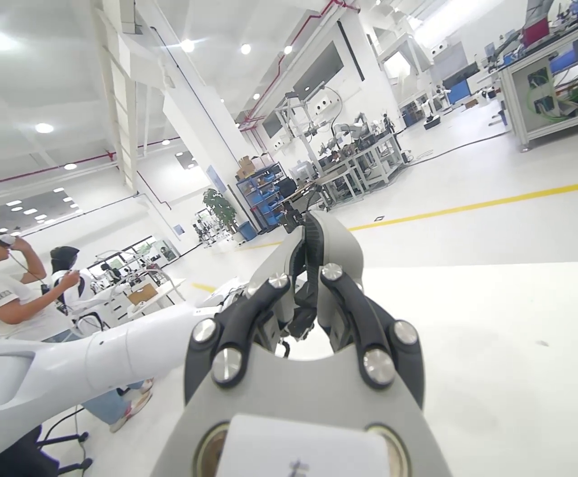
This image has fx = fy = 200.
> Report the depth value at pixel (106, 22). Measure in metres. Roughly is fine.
2.9 m.
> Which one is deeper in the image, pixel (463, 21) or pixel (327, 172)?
Pixel (463, 21).
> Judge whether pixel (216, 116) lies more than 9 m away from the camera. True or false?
False.
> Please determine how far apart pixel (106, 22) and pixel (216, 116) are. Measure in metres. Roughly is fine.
1.8 m.
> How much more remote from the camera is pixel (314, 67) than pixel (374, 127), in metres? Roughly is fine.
2.3 m.
